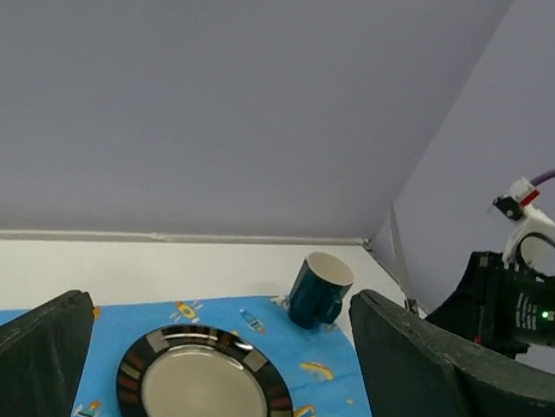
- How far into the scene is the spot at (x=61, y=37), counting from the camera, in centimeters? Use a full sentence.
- The range from the camera to the spot at (x=61, y=37) is 58.9cm.
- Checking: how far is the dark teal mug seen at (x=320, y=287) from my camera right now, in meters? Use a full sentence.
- In camera coordinates, the dark teal mug seen at (x=320, y=287) has a depth of 0.716m.
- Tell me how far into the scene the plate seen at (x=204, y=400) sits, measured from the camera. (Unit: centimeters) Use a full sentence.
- The plate seen at (x=204, y=400) appears at a camera distance of 55.1cm.
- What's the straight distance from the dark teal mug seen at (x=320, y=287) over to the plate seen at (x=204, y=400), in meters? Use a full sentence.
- Taking depth into account, the dark teal mug seen at (x=320, y=287) and the plate seen at (x=204, y=400) are 0.252m apart.
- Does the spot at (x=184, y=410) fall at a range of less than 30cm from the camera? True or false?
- False
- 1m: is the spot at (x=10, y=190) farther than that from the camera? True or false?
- False
